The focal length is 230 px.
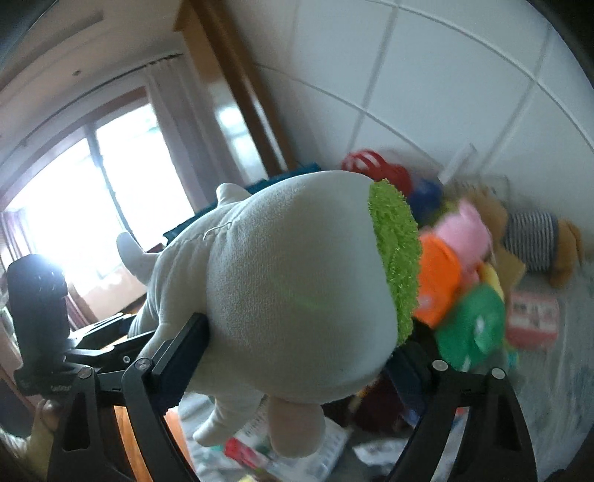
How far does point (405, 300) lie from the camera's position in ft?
0.273

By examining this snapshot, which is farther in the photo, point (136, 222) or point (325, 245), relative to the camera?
point (136, 222)

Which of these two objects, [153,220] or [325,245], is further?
[153,220]

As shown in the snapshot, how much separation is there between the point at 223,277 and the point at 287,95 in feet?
3.437

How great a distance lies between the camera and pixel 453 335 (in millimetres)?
191

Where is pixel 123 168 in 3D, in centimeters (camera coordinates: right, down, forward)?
(-153.9, -76.7, 154.7)

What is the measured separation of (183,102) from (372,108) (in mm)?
1644

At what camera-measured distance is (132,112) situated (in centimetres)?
142.2

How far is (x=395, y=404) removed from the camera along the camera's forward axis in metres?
0.198

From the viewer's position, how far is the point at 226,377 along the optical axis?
0.346ft

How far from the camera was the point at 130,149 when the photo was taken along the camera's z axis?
153.2 centimetres

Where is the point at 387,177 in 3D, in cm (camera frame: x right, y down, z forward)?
(26.9, -21.8, 59.0)

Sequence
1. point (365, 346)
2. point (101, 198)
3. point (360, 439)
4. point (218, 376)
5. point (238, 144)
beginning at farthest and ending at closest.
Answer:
point (101, 198)
point (238, 144)
point (360, 439)
point (218, 376)
point (365, 346)

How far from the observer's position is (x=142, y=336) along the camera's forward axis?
5.17 inches

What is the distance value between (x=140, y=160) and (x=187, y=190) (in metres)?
0.648

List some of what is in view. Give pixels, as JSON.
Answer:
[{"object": "striped bear", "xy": [535, 241]}]

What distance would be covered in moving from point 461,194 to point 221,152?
5.837 ft

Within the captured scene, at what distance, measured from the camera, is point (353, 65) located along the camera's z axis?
544 millimetres
